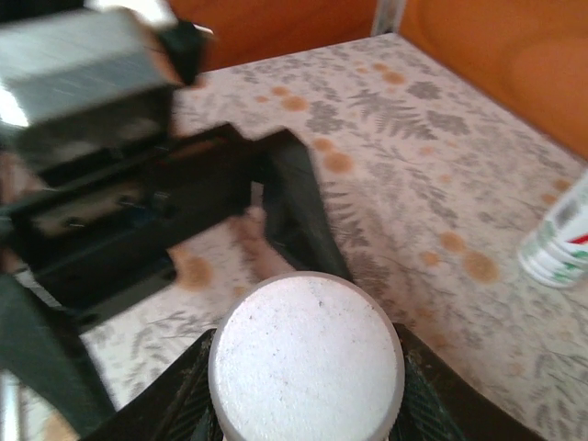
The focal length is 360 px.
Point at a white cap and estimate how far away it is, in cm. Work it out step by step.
Position in the image: (307, 362)
Opposite edges: (210, 356), (401, 356)
Size in the image = 401 − 210 = 191 px
Physical size ≈ 3.7 cm
Depth = focal length × physical size / size in the image = 360 × 3.7 / 191 = 7.0 cm
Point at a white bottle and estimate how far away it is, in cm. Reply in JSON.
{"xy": [554, 252], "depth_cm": 34.2}
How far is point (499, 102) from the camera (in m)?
0.633
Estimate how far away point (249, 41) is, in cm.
68.2
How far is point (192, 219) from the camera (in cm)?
16.5
